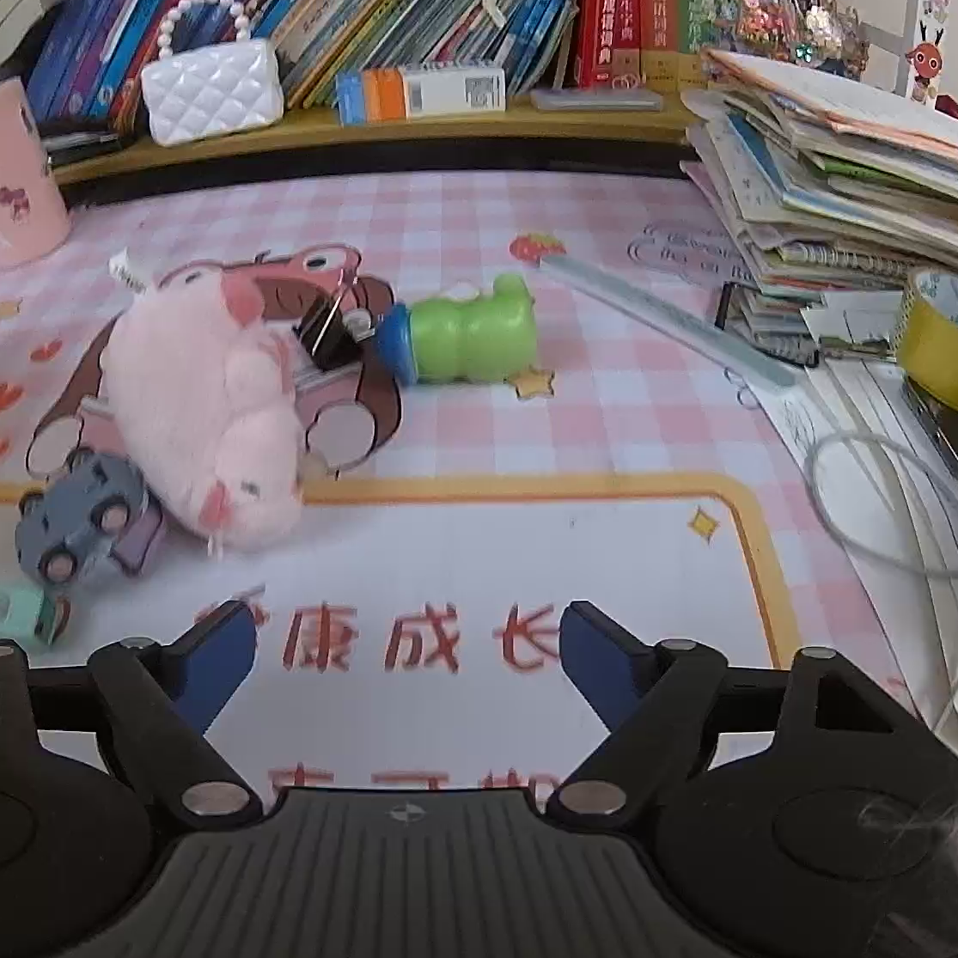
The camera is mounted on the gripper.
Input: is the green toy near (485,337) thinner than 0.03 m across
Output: No
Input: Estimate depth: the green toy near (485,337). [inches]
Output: 11.3 in
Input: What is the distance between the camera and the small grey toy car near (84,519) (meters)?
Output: 0.216 m
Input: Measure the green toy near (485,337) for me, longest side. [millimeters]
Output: 73 mm
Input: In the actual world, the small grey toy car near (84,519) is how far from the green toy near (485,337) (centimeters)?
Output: 18.8 cm
